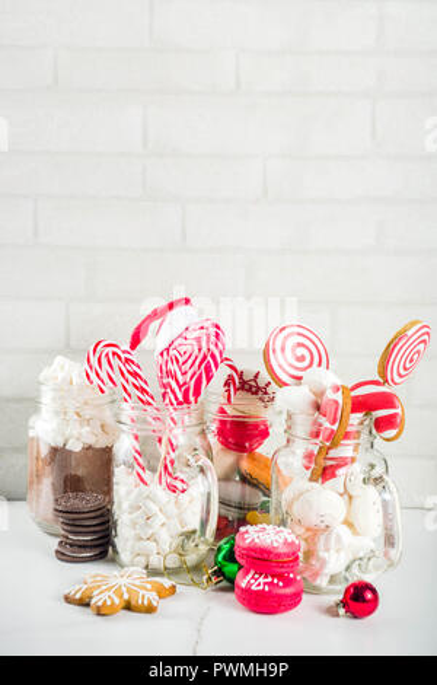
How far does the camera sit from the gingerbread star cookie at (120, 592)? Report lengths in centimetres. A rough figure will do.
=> 90
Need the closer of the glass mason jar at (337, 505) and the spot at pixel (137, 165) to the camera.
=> glass mason jar at (337, 505)
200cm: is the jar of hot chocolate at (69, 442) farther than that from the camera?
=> nope
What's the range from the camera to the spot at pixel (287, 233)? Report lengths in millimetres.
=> 1135
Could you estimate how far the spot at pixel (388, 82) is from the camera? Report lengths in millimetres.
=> 1121
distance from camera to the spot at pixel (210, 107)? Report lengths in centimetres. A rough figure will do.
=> 112
